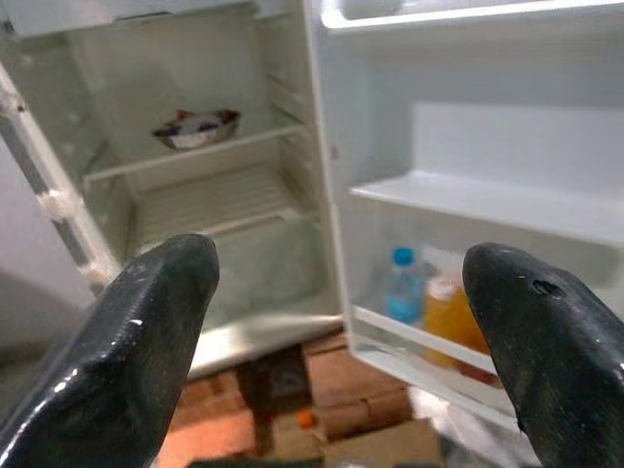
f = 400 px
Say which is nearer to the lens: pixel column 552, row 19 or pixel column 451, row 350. Pixel column 552, row 19.
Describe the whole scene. A white refrigerator stands open and is nearly empty, with a small bowl-like item on an inner shelf and a few bottles in the lower part of the door. Brown and reddish box-like or brick-like objects lie on the floor beneath it. Two dark, shiny gripper fingers reach in from the lower left and lower right.
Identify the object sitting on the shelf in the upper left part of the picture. It is a small, shiny, bowl-shaped item with dark and reddish contents or markings.
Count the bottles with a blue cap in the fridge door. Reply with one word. One
